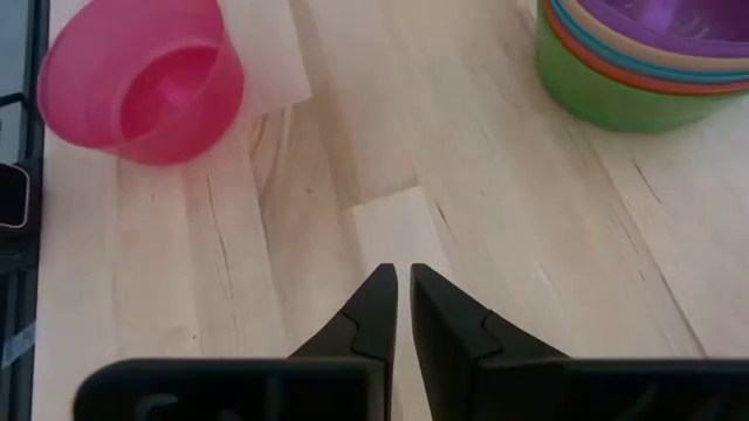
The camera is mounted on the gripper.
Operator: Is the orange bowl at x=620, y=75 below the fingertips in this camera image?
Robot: no
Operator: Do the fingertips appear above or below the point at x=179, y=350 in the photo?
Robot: above
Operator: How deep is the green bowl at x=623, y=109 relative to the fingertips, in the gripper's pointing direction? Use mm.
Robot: 84
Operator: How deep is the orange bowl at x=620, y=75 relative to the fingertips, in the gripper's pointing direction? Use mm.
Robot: 68
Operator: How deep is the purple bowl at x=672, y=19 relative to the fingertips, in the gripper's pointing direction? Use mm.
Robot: 106
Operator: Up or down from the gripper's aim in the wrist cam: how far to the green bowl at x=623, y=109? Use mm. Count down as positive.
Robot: -40
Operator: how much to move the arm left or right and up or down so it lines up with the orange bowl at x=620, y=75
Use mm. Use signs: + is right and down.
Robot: [91, -55]
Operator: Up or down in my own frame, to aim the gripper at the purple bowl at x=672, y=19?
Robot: up
